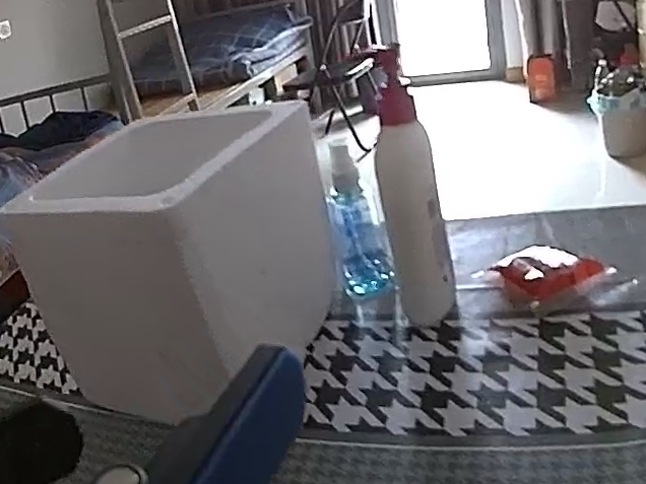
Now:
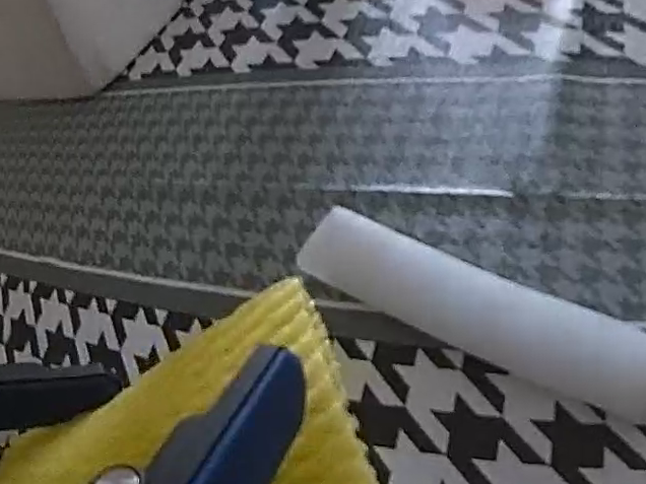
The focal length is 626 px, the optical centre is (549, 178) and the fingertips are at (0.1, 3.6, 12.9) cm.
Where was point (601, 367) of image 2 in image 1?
out of view
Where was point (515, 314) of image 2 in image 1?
out of view
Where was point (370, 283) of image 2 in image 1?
out of view
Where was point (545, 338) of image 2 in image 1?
out of view
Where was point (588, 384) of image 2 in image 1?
out of view
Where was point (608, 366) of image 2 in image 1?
out of view
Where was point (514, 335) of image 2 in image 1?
out of view
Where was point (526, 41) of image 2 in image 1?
[620, 411]
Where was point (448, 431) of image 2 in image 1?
out of view
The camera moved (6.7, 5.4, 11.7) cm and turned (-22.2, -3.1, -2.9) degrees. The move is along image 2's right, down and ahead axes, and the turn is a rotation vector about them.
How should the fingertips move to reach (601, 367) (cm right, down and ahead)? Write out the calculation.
Match in image 1: out of view, so can't triangulate
Estimated depth: about 13.7 cm
Right of the camera: about 1.2 cm
Down from the camera: about 4.3 cm
Offset = (right, down, depth) - fingertips = (1.2, 4.3, 13.7) - (0.1, 3.6, 12.9) = (1.1, 0.7, 0.8) cm
If I closed now, would that point be between the fingertips? maybe
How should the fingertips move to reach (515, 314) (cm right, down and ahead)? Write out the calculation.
Match in image 1: out of view, so can't triangulate
Estimated depth: about 14.7 cm
Right of the camera = (x - centre x) * depth / focal length = (515 - 549) * 14.7 / 626 = -0.8 cm
Down from the camera = (y - centre y) * depth / focal length = (314 - 178) * 14.7 / 626 = 3.2 cm
Offset = (right, down, depth) - fingertips = (-0.8, 3.2, 14.7) - (0.1, 3.6, 12.9) = (-0.9, -0.4, 1.8) cm
If I closed now, would that point be between the fingertips? no
